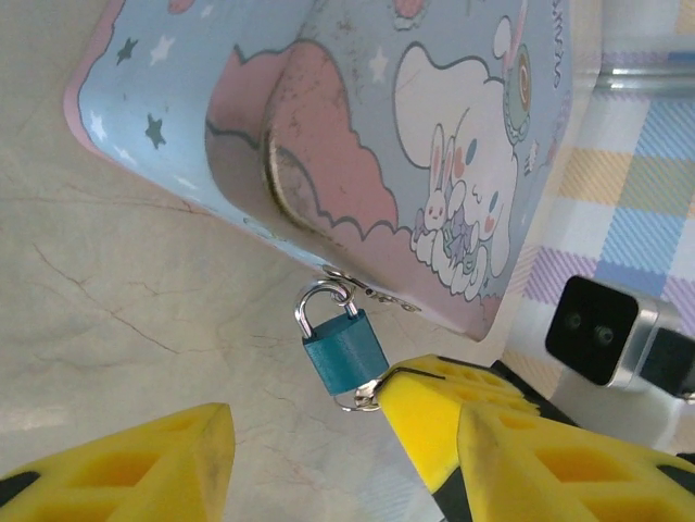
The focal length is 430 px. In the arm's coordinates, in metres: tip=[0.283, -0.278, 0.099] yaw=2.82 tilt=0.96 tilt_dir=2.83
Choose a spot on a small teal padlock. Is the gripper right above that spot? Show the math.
Small teal padlock: pixel (344, 353)
Going straight down, the gripper lands at: (135, 314)
Offset right in the image: about 0.043 m
Offset up in the image: about -0.022 m
Image right, in the arm's axes = (cos(yaw), sin(yaw)) = (cos(2.82), sin(2.82)) = (-0.949, 0.316)
Image up, in the arm's axes = (-sin(yaw), cos(yaw)) = (-0.316, -0.949)
Move = offset right * image right + offset up * image up = 0.043 * (-0.949, 0.316) + (-0.022) * (-0.316, -0.949) = (-0.034, 0.034) m
Goal = tip + move = (0.283, -0.278) + (-0.034, 0.034) = (0.249, -0.244) m
Distance to move = sqrt((-0.034)^2 + 0.034^2) = 0.048 m
Lined up (within 0.02 m)? 0.048 >= 0.02, so no
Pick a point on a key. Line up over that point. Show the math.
Key: pixel (373, 392)
Going straight down, the gripper lands at: (135, 314)
Offset right in the image: about 0.052 m
Offset up in the image: about -0.043 m
Image right, in the arm's axes = (cos(yaw), sin(yaw)) = (cos(2.82), sin(2.82)) = (-0.949, 0.316)
Image up, in the arm's axes = (-sin(yaw), cos(yaw)) = (-0.316, -0.949)
Move = offset right * image right + offset up * image up = 0.052 * (-0.949, 0.316) + (-0.043) * (-0.316, -0.949) = (-0.036, 0.057) m
Goal = tip + move = (0.283, -0.278) + (-0.036, 0.057) = (0.247, -0.221) m
Distance to move = sqrt((-0.036)^2 + 0.057^2) = 0.067 m
Lined up already (within 0.02 m)? 0.067 >= 0.02, so no
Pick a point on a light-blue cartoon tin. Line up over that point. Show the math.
Light-blue cartoon tin: pixel (380, 131)
Going straight down, the gripper lands at: (135, 314)
Offset right in the image: about 0.023 m
Offset up in the image: about 0.057 m
Image right, in the arm's axes = (cos(yaw), sin(yaw)) = (cos(2.82), sin(2.82)) = (-0.949, 0.316)
Image up, in the arm's axes = (-sin(yaw), cos(yaw)) = (-0.316, -0.949)
Move = offset right * image right + offset up * image up = 0.023 * (-0.949, 0.316) + 0.057 * (-0.316, -0.949) = (-0.040, -0.047) m
Goal = tip + move = (0.283, -0.278) + (-0.040, -0.047) = (0.243, -0.325) m
Distance to move = sqrt((-0.040)^2 + (-0.047)^2) = 0.062 m
Lined up already (within 0.02 m)? 0.062 >= 0.02, so no
